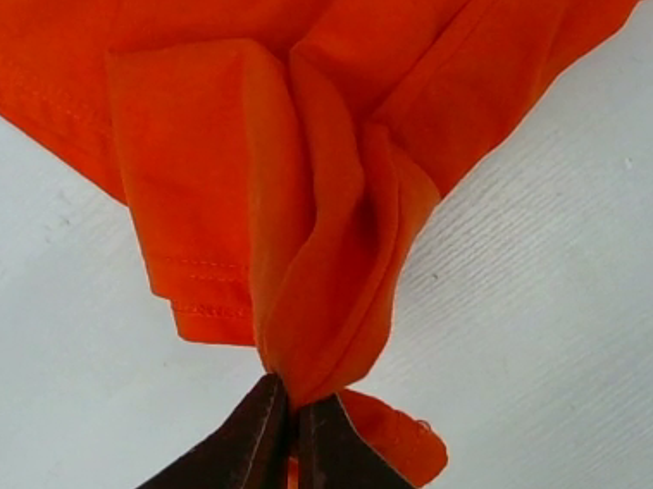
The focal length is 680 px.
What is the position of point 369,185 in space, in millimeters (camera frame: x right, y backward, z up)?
(14, -229, 19)

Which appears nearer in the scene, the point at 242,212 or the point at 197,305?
the point at 242,212

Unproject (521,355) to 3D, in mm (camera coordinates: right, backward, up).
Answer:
(91, -310, -52)

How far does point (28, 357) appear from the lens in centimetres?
32.3

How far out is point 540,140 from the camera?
28.6cm

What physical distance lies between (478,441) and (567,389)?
0.162ft

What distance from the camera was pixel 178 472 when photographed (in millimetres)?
88

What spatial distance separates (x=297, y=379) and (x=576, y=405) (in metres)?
0.222

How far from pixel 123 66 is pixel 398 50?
0.347ft

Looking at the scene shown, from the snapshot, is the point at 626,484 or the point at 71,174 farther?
the point at 626,484

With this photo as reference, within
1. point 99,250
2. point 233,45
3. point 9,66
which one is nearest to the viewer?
point 233,45

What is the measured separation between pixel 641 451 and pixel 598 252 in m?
0.106

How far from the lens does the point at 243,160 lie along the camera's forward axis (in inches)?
10.26

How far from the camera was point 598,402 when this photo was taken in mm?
315

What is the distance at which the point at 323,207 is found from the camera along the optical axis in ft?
0.665

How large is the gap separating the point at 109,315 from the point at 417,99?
172 mm

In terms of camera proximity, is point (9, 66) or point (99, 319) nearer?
point (9, 66)

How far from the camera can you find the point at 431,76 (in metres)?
0.262

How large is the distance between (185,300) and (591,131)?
18.5 cm

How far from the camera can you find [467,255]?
30.0 centimetres

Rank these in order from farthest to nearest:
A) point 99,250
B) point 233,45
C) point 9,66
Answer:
point 99,250
point 9,66
point 233,45

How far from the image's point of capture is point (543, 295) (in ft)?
0.993

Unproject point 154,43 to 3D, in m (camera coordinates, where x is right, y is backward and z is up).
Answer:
(-0.067, -0.271, 0.078)
